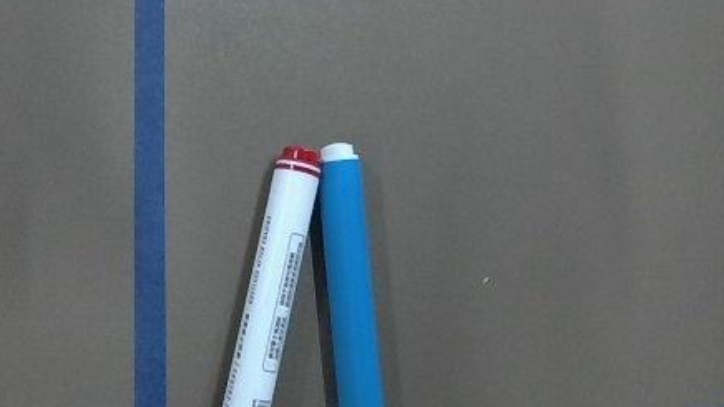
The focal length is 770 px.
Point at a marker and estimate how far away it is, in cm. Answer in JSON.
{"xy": [294, 180], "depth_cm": 25.7}
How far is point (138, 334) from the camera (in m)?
0.245
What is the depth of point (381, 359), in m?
0.271
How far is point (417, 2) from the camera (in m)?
0.298
